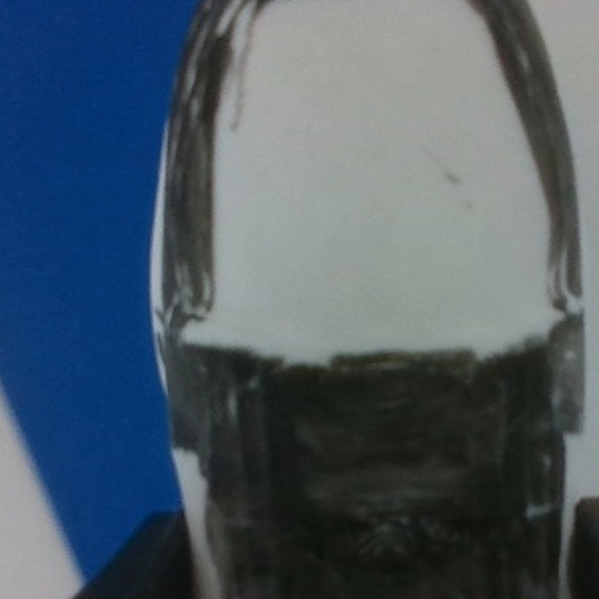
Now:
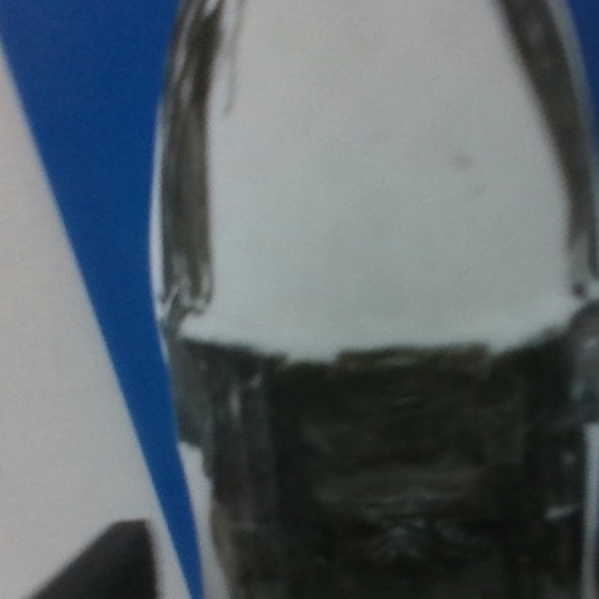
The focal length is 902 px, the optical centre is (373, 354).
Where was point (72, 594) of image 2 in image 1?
on the gripper
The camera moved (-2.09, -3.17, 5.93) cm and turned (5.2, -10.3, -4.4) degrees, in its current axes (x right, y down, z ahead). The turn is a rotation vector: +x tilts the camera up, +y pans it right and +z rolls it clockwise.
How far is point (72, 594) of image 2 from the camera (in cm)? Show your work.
Match in image 1: it moves with the camera, so can't triangulate
Estimated depth ≈ 9.5 cm
